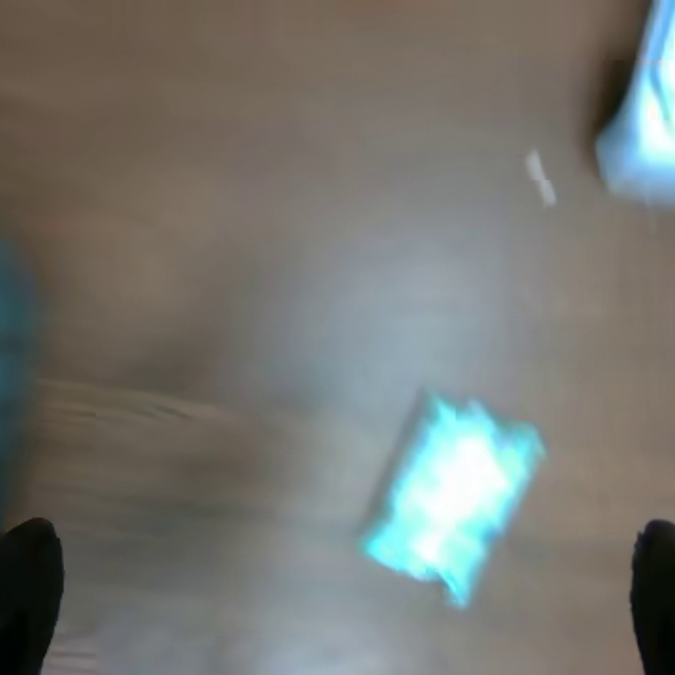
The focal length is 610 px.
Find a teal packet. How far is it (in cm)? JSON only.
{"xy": [471, 452], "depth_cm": 41.7}
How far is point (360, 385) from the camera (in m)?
0.444
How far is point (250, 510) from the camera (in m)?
0.434
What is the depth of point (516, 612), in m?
0.448
